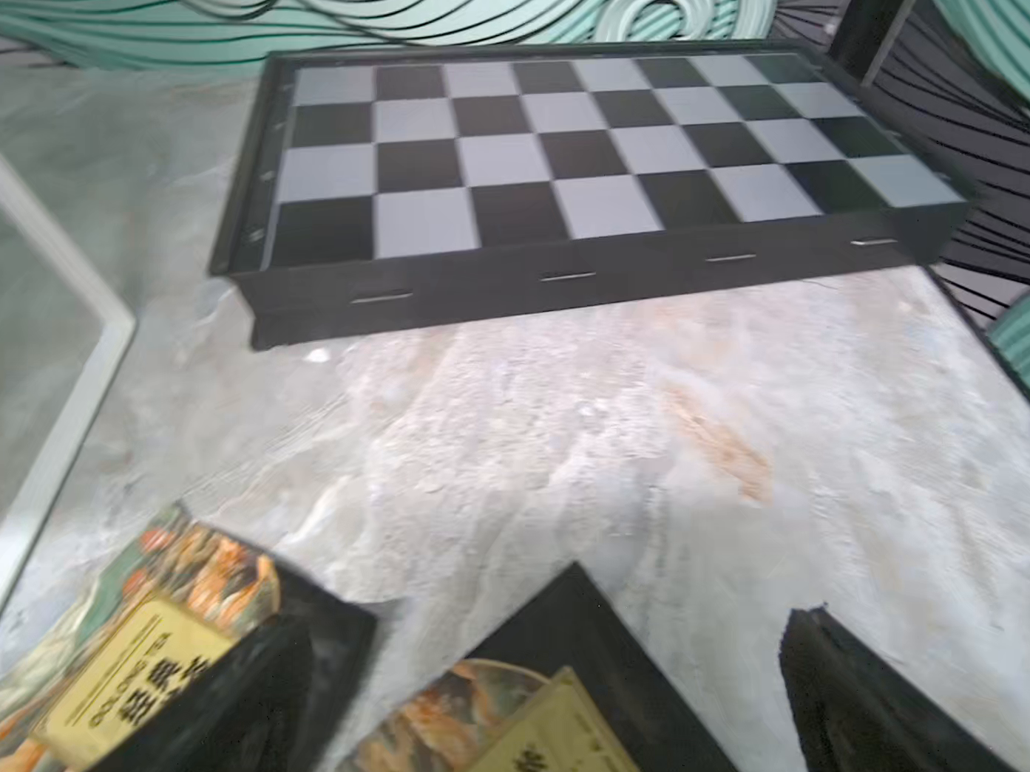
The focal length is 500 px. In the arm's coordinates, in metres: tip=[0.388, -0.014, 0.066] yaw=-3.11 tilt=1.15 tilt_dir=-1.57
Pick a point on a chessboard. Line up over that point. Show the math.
Chessboard: at (448, 179)
Spot straight below the gripper: (526, 688)
Offset right in the picture: about -0.040 m
Offset up in the picture: about 0.176 m
Picture right, in the arm's axes = (cos(yaw), sin(yaw)) = (cos(-3.11), sin(-3.11)) = (-1.000, -0.032)
Picture up, in the arm's axes = (-sin(yaw), cos(yaw)) = (0.032, -1.000)
Move = offset right * picture right + offset up * picture up = -0.040 * (-1.000, -0.032) + 0.176 * (0.032, -1.000) = (0.046, -0.175) m
New position = tip + move = (0.388, -0.014) + (0.046, -0.175) = (0.434, -0.189) m
Distance to move = sqrt(0.046^2 + (-0.175)^2) = 0.181 m
Lined up to begin with (within 0.02 m)? 0.181 >= 0.02, so no
